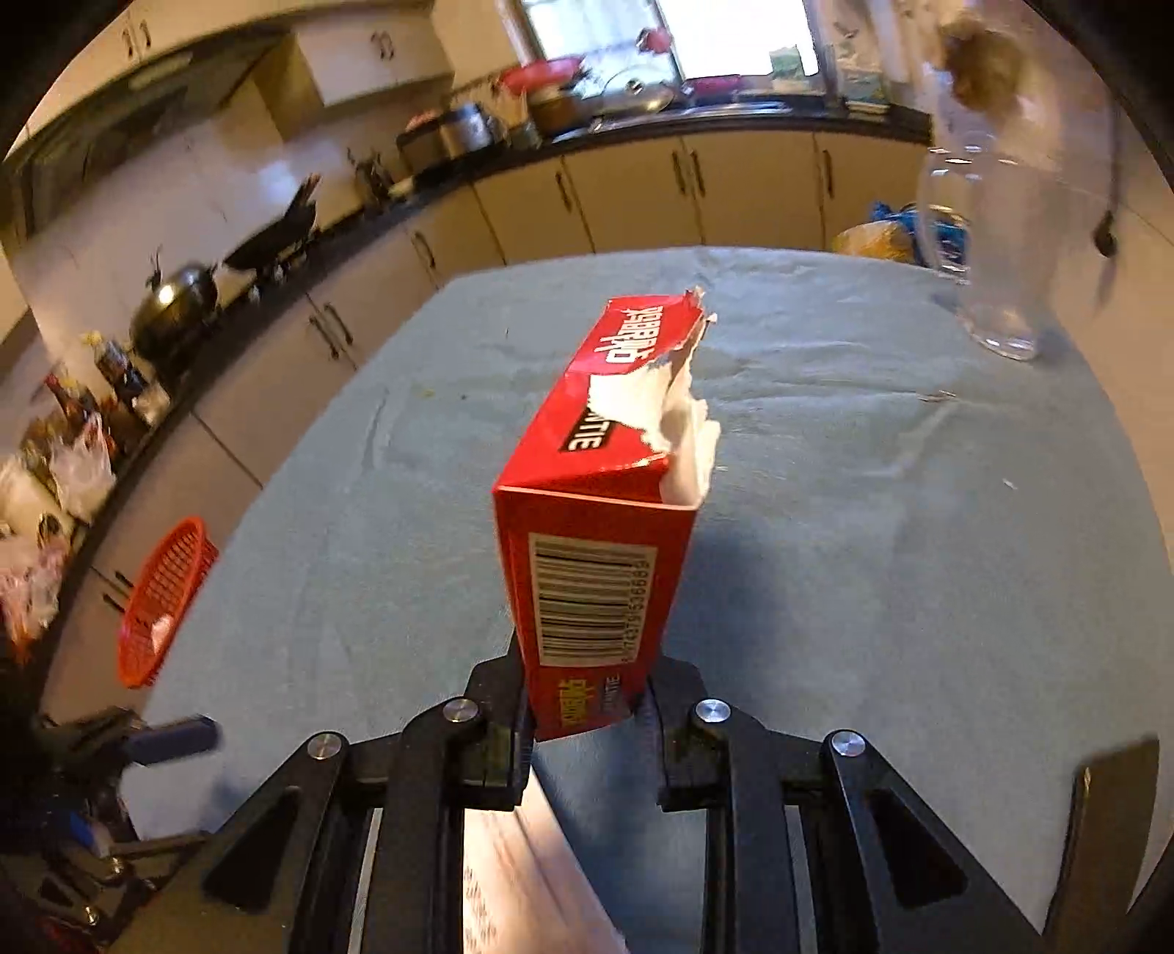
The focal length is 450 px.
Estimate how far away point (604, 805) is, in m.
0.140
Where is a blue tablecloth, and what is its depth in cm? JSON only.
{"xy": [881, 514], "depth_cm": 17.6}
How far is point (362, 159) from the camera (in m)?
1.276
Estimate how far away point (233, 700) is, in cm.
20.9
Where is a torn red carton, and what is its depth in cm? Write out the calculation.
Location: (602, 507)
Edge pixels: (498, 476), (691, 536)
Size in pixels = sqrt((691 - 498)^2 + (536 - 476)^2) = 202 px
Physical size: about 2.6 cm
Depth = focal length * physical size / size in pixels = 450 * 2.6 / 202 = 5.8 cm
